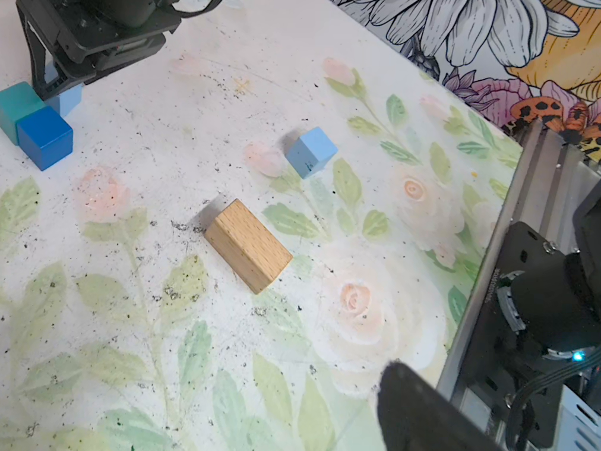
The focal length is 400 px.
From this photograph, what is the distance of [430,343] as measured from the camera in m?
0.386

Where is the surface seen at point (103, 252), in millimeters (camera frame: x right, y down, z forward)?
(-145, 21, 275)

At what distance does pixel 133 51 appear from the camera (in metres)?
0.248

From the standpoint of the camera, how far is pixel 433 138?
1.720 feet

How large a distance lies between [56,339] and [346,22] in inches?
20.54

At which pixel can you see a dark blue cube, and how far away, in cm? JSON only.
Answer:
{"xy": [46, 137], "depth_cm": 25.7}

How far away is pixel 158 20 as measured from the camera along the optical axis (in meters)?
0.253

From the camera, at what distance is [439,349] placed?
388 millimetres

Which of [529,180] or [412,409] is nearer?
[412,409]

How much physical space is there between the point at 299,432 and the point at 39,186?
247 mm

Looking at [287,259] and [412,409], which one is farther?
[287,259]

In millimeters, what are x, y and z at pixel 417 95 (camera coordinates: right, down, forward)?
(142, -159, 556)

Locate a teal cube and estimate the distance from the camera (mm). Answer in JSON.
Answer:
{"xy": [16, 106], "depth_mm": 254}

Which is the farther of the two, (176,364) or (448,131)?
(448,131)

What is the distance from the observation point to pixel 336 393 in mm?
324

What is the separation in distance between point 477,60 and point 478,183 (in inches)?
8.29

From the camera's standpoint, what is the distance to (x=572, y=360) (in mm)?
419

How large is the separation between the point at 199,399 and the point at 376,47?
47.9 cm

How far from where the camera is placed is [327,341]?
0.339m
